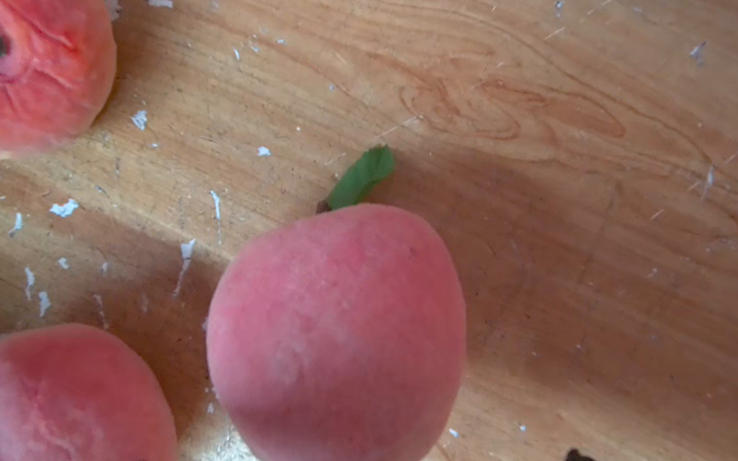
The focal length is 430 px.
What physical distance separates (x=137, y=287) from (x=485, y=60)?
0.156m

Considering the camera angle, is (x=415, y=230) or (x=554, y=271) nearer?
(x=415, y=230)

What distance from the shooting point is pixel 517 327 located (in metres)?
0.159

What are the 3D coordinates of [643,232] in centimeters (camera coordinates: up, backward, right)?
(-0.1, -15.8, 9.9)

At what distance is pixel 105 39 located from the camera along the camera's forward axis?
0.436 ft

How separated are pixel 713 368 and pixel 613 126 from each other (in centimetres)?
8.9

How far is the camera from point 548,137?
0.524 ft

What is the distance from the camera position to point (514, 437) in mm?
158

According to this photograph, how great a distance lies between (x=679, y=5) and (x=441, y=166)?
0.331ft

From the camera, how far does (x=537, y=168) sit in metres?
0.160

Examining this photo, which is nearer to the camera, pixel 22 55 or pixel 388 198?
pixel 22 55

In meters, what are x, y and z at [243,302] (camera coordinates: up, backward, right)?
(-0.016, -0.099, -0.029)

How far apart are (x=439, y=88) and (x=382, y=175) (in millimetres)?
38

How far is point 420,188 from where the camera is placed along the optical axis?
0.529ft

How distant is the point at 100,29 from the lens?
13.0cm

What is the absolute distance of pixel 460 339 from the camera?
0.368 feet

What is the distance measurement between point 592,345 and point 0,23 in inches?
8.13

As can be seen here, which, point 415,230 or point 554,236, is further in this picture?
point 554,236

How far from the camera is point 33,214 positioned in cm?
16.7

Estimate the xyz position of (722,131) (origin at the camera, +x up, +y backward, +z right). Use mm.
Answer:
(33, -157, 127)

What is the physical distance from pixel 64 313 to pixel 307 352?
0.129 meters
